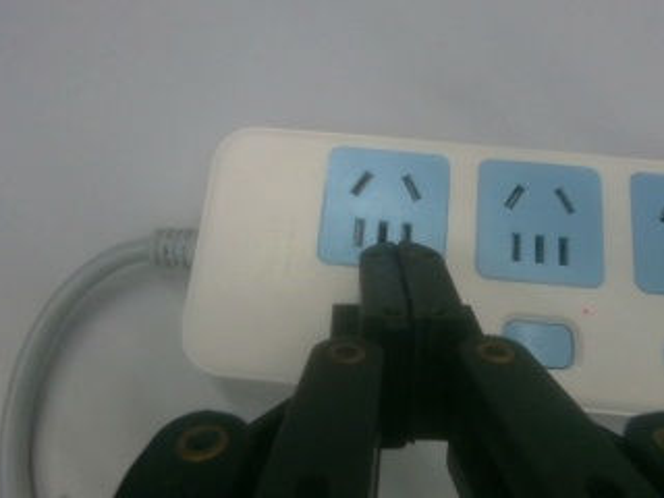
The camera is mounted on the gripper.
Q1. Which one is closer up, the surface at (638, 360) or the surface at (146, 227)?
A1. Looks like the surface at (638, 360).

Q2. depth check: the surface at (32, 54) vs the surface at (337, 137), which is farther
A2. The surface at (32, 54) lies farther out.

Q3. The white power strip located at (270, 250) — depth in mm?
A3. Roughly 123 millimeters.

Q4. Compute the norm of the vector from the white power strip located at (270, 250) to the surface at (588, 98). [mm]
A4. It comes to 130 millimeters.

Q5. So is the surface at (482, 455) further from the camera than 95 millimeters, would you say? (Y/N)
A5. N

